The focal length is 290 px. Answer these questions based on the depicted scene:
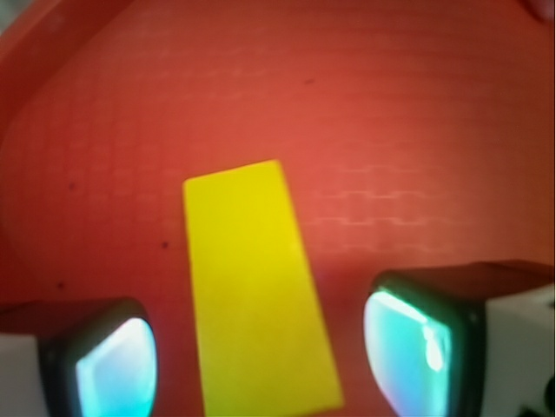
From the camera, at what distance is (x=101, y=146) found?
0.382 feet

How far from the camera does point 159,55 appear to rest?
0.396 ft

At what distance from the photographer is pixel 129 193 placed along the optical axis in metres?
0.113

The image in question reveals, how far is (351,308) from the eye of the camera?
104 millimetres

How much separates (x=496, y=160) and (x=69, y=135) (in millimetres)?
179

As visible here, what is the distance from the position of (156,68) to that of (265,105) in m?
0.050

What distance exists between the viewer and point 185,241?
109mm

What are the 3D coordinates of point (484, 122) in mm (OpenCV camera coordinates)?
(93, -38, 113)

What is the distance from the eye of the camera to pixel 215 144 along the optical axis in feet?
0.378

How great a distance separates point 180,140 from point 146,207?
30 mm

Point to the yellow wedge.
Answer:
(256, 292)

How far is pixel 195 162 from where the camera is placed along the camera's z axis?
0.375 ft

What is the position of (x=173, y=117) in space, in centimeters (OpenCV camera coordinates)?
(-3.7, -3.9, 11.7)

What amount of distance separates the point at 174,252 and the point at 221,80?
7.3 centimetres

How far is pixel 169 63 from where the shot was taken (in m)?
0.120
